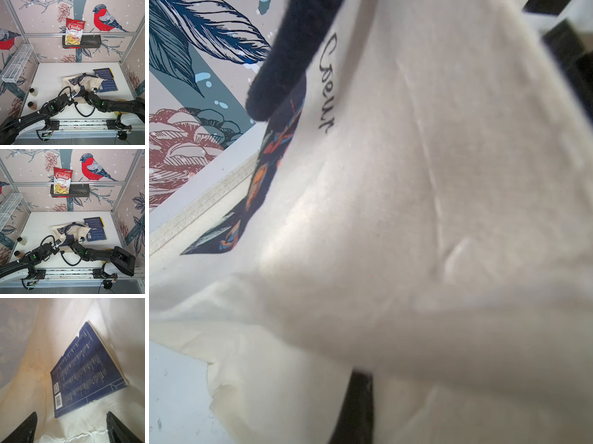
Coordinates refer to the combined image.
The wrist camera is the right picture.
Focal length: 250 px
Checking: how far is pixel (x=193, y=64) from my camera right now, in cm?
46.1 centimetres.
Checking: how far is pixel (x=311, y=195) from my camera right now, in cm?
13.6 centimetres.
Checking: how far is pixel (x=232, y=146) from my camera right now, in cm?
51.2 centimetres.
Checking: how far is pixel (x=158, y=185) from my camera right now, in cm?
49.7 centimetres.
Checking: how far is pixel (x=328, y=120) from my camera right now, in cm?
12.4 centimetres.
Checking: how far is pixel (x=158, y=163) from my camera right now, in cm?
48.4 centimetres.
